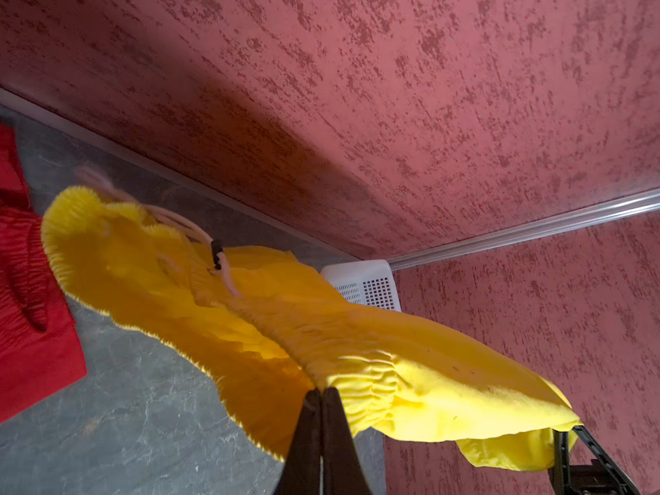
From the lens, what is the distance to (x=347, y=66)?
335mm

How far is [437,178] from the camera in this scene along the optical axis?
547mm

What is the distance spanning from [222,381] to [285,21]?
1.064ft

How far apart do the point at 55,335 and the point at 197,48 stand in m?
0.349

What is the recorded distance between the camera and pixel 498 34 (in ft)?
1.009

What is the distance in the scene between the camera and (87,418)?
1.092ft

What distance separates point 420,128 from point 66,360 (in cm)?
54.1

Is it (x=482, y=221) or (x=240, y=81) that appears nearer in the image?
(x=240, y=81)

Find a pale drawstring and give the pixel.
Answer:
(186,222)

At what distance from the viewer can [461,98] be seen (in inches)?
14.90

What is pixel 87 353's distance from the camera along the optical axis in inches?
13.61

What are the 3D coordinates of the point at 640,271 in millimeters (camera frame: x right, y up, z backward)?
(680, -49, -633)

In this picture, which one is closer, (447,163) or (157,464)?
(157,464)

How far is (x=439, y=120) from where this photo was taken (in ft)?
1.354

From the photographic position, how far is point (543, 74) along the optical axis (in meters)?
0.351

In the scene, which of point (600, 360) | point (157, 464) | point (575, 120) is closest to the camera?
point (157, 464)

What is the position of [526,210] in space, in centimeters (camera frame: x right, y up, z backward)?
(47.0, 8.4, -68.2)

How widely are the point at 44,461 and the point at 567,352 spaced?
947mm
